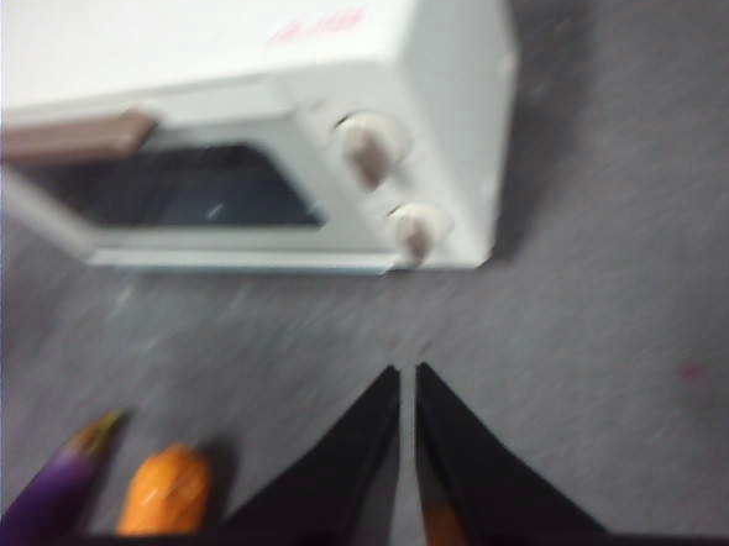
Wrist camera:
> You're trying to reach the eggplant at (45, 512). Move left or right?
left
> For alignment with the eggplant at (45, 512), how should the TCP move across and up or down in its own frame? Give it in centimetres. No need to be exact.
left by 24, down by 23
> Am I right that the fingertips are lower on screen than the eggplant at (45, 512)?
no
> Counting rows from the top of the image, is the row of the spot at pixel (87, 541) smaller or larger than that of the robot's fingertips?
larger
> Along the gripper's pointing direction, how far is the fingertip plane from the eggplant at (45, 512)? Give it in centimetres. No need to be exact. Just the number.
18
